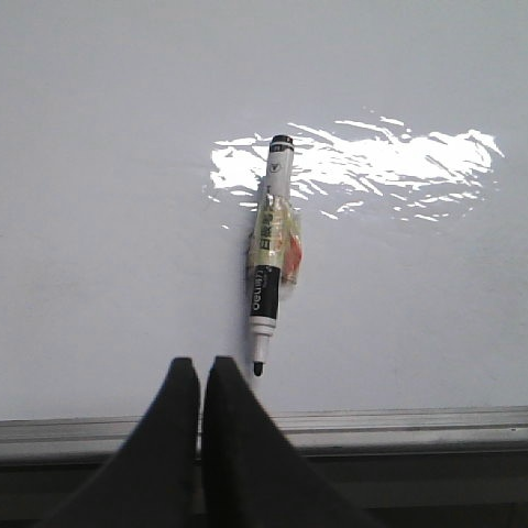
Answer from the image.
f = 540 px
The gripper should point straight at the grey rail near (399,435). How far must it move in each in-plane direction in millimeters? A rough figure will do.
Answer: Right 107 millimetres / down 125 millimetres
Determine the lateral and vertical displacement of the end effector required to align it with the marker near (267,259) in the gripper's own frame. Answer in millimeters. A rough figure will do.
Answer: Right 39 millimetres / down 41 millimetres
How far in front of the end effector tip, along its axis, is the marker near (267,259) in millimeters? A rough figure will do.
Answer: 177 millimetres
